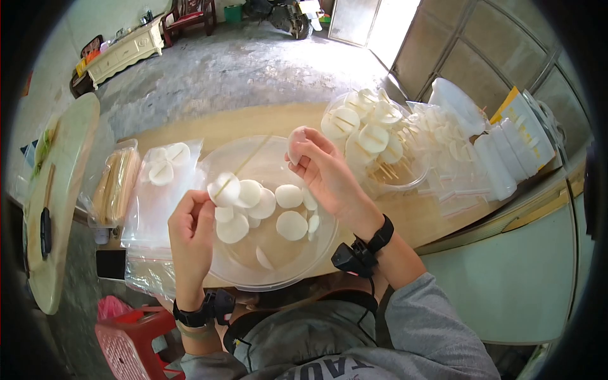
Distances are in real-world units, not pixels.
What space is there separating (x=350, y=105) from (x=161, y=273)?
0.482 m

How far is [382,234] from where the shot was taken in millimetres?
255

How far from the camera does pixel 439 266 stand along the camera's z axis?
2.294 ft

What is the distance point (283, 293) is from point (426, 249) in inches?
28.52

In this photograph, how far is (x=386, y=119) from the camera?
0.312 meters

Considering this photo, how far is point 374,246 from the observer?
0.826 feet

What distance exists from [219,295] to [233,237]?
118 mm

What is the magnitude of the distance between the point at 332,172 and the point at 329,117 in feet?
0.423

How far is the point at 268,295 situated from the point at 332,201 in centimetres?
78.9

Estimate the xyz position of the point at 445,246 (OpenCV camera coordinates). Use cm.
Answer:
(63.7, 24.6, 67.2)

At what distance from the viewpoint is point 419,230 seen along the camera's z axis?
384 mm

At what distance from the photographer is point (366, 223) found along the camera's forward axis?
0.250 m

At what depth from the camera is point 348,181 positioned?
234 mm

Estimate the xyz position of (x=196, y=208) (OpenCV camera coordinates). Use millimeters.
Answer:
(-127, 21, 209)

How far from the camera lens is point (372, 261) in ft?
0.815

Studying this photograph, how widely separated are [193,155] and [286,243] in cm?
26.3

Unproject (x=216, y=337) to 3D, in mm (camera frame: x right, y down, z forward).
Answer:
(-152, 261, 248)

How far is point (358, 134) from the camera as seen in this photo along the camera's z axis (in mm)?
303
